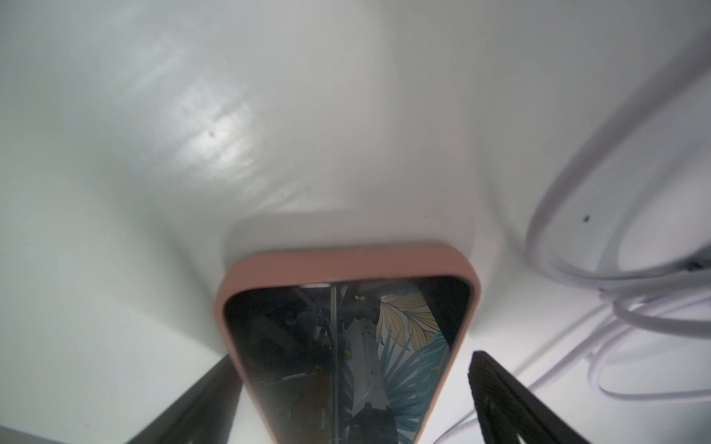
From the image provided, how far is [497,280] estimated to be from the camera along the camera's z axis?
0.285 feet

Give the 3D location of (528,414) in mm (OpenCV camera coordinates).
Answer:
(45, 47, 65)

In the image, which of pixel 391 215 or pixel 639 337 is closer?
pixel 391 215

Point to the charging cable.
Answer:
[534, 237]

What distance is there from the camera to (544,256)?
83 millimetres

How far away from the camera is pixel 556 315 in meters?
0.103

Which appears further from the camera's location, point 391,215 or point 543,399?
point 543,399

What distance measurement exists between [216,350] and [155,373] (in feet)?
0.086

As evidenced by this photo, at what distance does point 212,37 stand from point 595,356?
0.646 ft

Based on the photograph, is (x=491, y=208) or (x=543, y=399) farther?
(x=543, y=399)

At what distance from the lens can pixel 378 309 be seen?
0.075m

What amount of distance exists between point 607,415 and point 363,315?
241mm

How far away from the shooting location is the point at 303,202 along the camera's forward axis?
0.062m

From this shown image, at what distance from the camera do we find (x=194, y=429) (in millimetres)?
67

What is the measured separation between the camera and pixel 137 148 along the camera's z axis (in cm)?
5.1

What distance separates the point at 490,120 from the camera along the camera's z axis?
0.057m

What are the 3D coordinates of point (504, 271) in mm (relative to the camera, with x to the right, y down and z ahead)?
(51, 16, 85)

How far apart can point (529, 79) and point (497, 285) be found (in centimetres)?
6.2
